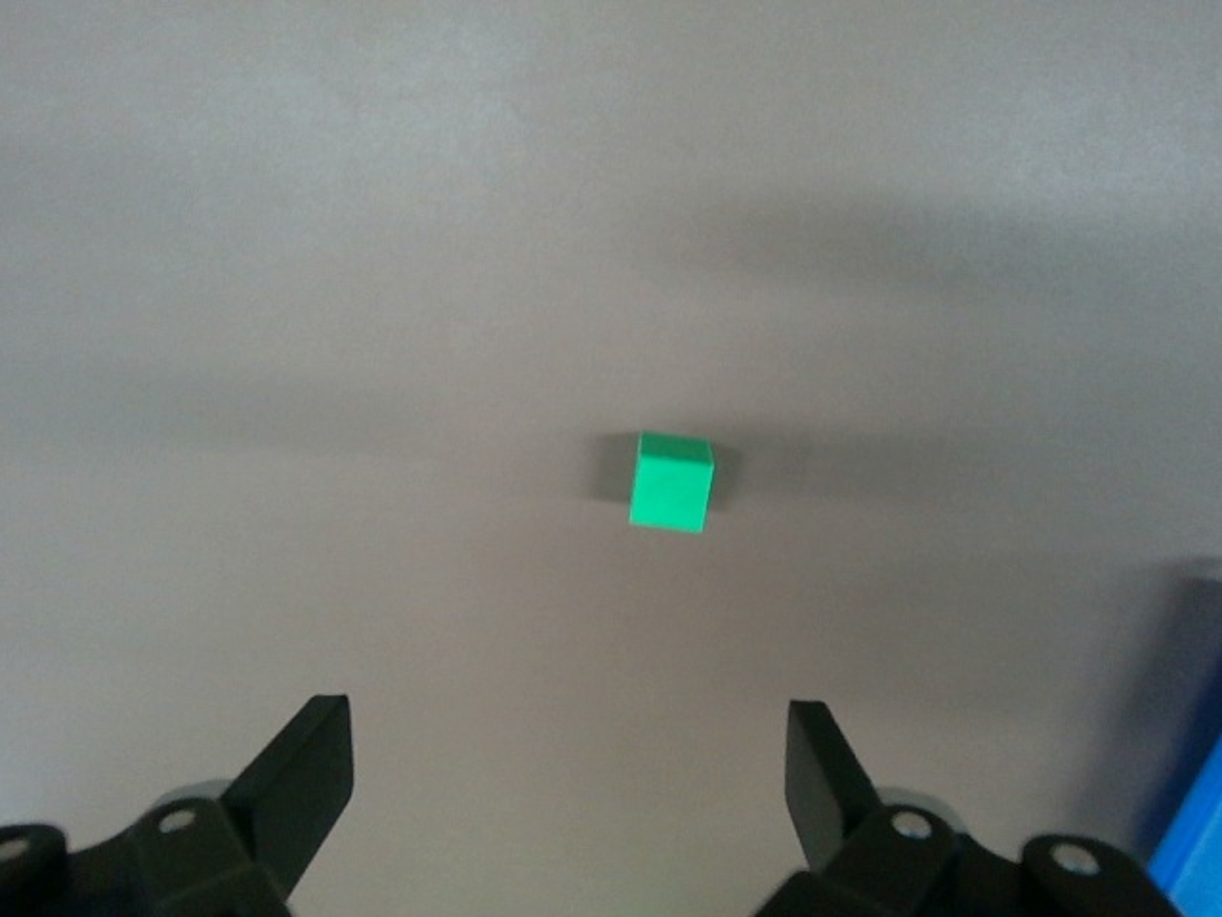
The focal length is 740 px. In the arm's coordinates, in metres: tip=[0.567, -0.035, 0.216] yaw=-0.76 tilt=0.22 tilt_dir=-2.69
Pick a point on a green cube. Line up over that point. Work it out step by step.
Green cube: pixel (669, 484)
Going straight down, the gripper lands at: (629, 466)
Gap right in the image ≈ 0.020 m
Gap up in the image ≈ 0.002 m
Image right, in the arm's axes = (cos(yaw), sin(yaw)) = (cos(-0.76), sin(-0.76)) = (0.725, -0.689)
Image up, in the arm's axes = (-sin(yaw), cos(yaw)) = (0.689, 0.725)
Move = gap right · image right + gap up · image up = 0.020 · (0.725, -0.689) + 0.002 · (0.689, 0.725) = (0.016, -0.012) m
Goal = tip + move = (0.567, -0.035) + (0.016, -0.012) = (0.583, -0.047) m
Length of the move = √(0.016² + (-0.012)²) = 0.02000 m
Lined up before moving (within 0.02 m)? 0.02000 ≥ 0.02, so no
